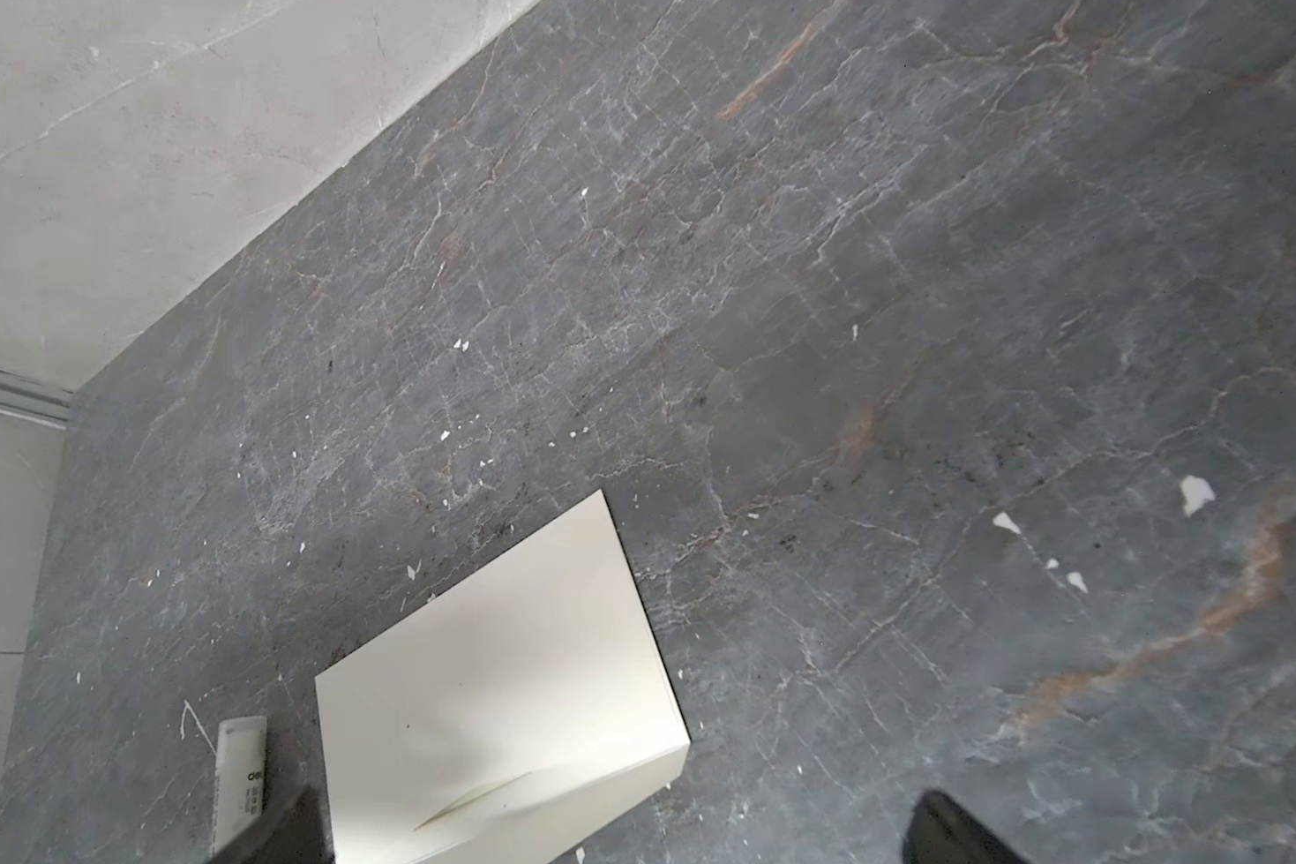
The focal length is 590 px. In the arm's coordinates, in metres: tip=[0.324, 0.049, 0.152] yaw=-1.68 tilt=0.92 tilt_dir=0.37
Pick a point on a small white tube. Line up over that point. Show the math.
Small white tube: at (240, 754)
Going straight down, the gripper lands at: (817, 740)
Error right in the picture ≈ -0.334 m
Error up in the picture ≈ -0.017 m
Picture right, in the arm's axes = (cos(yaw), sin(yaw)) = (cos(-1.68), sin(-1.68)) = (-0.109, -0.994)
Picture up, in the arm's axes = (-sin(yaw), cos(yaw)) = (0.994, -0.109)
Move = error right × picture right + error up × picture up = -0.334 × (-0.109, -0.994) + (-0.017) × (0.994, -0.109) = (0.020, 0.334) m
Target = tip + move = (0.324, 0.049) + (0.020, 0.334) = (0.344, 0.383) m
Length of the move = √(0.020² + 0.334²) = 0.335 m
Lined up already (within 0.02 m)? 0.335 ≥ 0.02, so no
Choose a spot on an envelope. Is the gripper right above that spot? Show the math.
Envelope: at (505, 732)
Going straight down, the gripper lands at: (817, 740)
Error right in the picture ≈ -0.144 m
Error up in the picture ≈ -0.001 m
Picture right, in the arm's axes = (cos(yaw), sin(yaw)) = (cos(-1.68), sin(-1.68)) = (-0.109, -0.994)
Picture up, in the arm's axes = (-sin(yaw), cos(yaw)) = (0.994, -0.109)
Move = error right × picture right + error up × picture up = -0.144 × (-0.109, -0.994) + (-0.001) × (0.994, -0.109) = (0.015, 0.143) m
Target = tip + move = (0.324, 0.049) + (0.015, 0.143) = (0.339, 0.192) m
Length of the move = √(0.015² + 0.143²) = 0.144 m
Lined up (within 0.02 m)? 0.144 ≥ 0.02, so no
